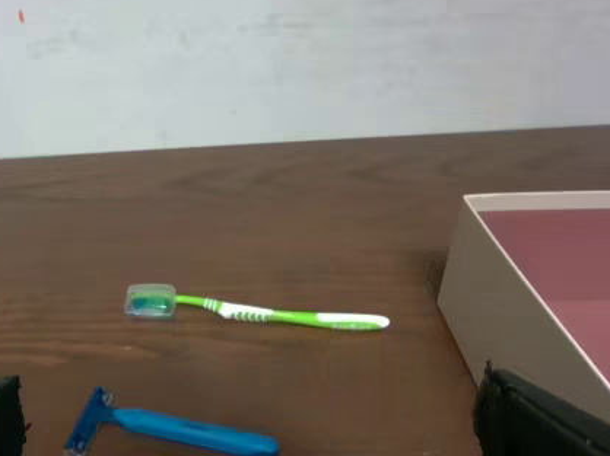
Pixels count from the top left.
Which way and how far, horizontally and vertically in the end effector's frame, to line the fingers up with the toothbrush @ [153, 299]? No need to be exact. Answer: 6 centimeters to the left, 13 centimeters down.
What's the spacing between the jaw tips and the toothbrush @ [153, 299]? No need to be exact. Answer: Approximately 26 centimeters.
